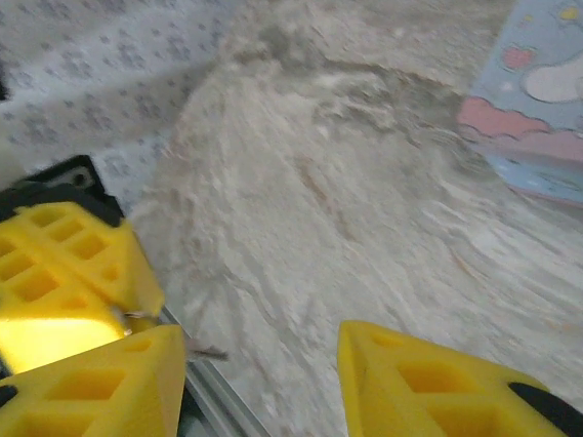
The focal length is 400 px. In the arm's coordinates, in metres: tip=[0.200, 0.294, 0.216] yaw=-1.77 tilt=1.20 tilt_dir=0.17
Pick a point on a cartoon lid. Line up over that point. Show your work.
Cartoon lid: pixel (523, 108)
Going straight down, the gripper lands at: (514, 406)
Error right in the image ≈ 0.066 m
Error up in the image ≈ 0.119 m
Image right, in the arm's axes = (cos(yaw), sin(yaw)) = (cos(-1.77), sin(-1.77)) = (-0.198, -0.980)
Image up, in the arm's axes = (-sin(yaw), cos(yaw)) = (0.980, -0.198)
Move = error right × image right + error up × image up = 0.066 × (-0.198, -0.980) + 0.119 × (0.980, -0.198) = (0.104, -0.088) m
Goal = tip + move = (0.200, 0.294) + (0.104, -0.088) = (0.304, 0.206) m
Distance to move = √(0.104² + (-0.088)²) = 0.136 m
Lined up before moving (within 0.02 m)? 0.136 ≥ 0.02, so no
